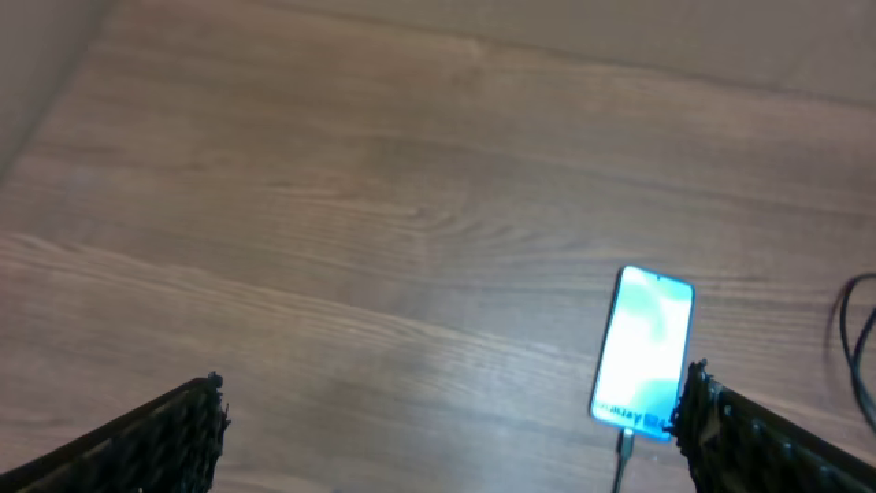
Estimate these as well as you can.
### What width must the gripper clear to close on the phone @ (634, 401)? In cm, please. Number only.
7.7

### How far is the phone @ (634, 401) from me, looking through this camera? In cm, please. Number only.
41.4

